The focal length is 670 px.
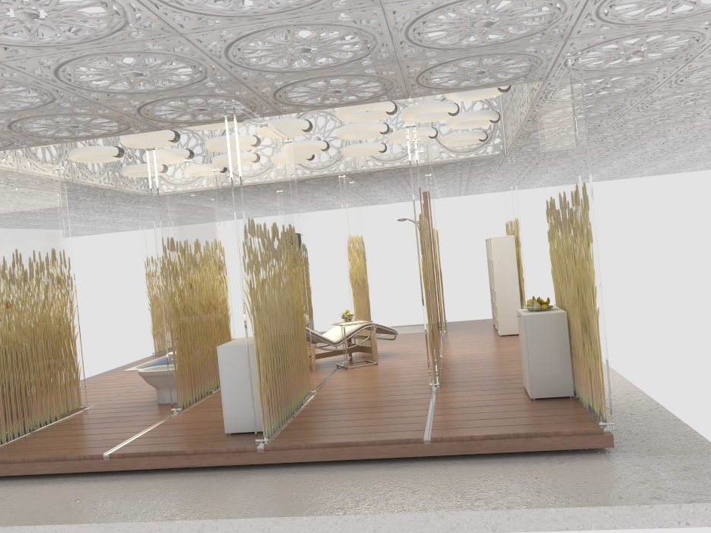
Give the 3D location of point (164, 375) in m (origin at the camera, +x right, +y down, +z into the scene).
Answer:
(-2.00, 1.14, 6.99)

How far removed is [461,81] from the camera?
5831mm

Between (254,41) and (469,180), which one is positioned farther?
(469,180)

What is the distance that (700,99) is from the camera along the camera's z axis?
7666mm

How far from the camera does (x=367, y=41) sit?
14.9 ft

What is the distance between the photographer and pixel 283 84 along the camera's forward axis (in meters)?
5.39

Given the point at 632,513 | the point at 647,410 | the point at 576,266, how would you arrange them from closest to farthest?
the point at 632,513 → the point at 576,266 → the point at 647,410

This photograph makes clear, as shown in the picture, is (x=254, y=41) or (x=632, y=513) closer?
(x=632, y=513)

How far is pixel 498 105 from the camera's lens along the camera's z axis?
10919 millimetres

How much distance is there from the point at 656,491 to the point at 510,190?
6.64 metres

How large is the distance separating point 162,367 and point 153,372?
0.35m

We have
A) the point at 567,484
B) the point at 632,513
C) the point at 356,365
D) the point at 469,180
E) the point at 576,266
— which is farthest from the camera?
the point at 469,180

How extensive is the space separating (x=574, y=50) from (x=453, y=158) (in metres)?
5.82

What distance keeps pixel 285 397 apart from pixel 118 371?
524cm

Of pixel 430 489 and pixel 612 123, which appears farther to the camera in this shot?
pixel 612 123

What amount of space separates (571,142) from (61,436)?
195 inches

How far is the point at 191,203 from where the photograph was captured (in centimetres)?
726

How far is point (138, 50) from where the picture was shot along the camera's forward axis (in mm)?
4295

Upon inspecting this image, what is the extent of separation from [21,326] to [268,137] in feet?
9.51

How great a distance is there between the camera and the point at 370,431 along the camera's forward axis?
514cm

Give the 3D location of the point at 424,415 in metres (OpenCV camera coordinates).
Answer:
(0.56, 1.23, 5.49)

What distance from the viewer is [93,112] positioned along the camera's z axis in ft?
18.8

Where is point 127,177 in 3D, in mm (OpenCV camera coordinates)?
(-3774, -1474, 11071)
